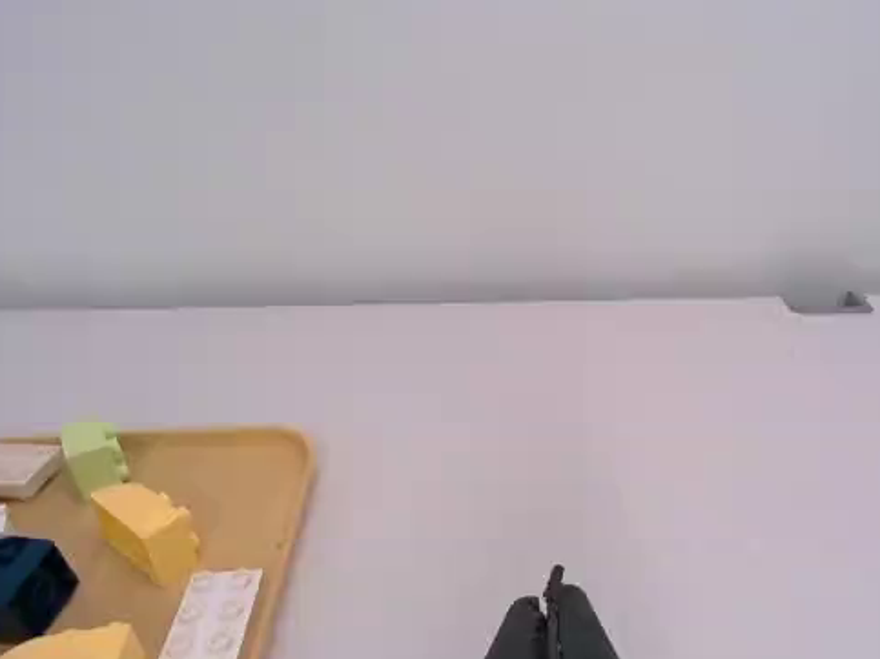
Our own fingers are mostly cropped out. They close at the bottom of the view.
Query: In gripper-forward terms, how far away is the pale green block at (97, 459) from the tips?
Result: Around 23.9 cm forward.
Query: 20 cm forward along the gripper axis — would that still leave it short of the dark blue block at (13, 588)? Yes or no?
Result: no
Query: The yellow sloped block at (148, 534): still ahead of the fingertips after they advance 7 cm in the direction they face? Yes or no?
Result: yes
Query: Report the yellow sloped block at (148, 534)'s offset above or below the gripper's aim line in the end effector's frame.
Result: It's 13.0 cm down.
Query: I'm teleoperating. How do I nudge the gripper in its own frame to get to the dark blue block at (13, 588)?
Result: Using the gripper's own axes, the move from the fingertips to the dark blue block at (13, 588) is 21.7 cm to the left, 13.3 cm down and 14.8 cm forward.
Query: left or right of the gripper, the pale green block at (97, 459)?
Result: Confirmed: left.
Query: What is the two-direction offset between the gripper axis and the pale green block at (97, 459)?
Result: Shift 23.3 cm to the left and 13.0 cm down.
